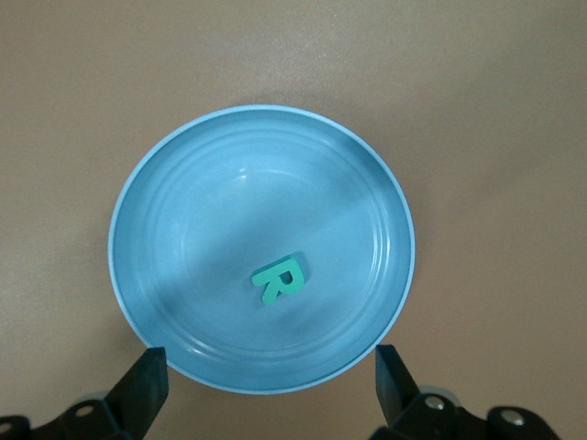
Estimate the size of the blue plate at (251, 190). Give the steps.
Actual span: about 19.5 cm
Edges: (108, 249), (414, 249)
Apparent span = 414 - 108 = 306 px
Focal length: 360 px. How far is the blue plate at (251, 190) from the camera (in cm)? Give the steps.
Distance = focal length * actual span / apparent span = 360 * 19.5 / 306 = 22.9 cm
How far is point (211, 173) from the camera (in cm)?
23.5
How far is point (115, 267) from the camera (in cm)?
22.4
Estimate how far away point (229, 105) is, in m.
0.23
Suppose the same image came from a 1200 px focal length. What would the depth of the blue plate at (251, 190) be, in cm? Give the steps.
Distance = focal length * actual span / apparent span = 1200 * 19.5 / 306 = 76.5 cm
